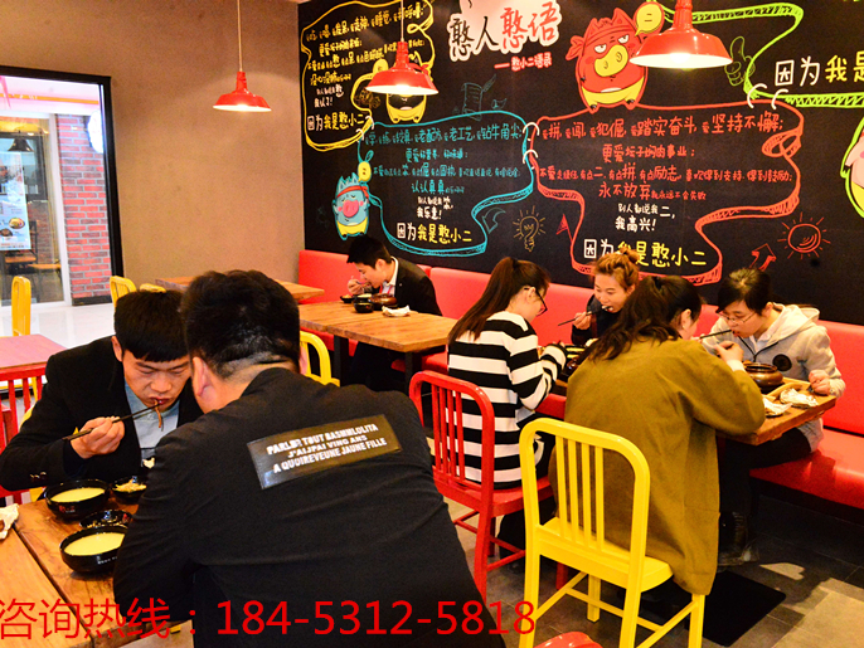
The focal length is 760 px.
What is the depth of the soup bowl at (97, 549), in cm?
137.1
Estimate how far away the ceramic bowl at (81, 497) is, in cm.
158.9
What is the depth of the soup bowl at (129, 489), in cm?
165.5
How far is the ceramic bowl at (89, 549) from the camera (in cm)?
137.1
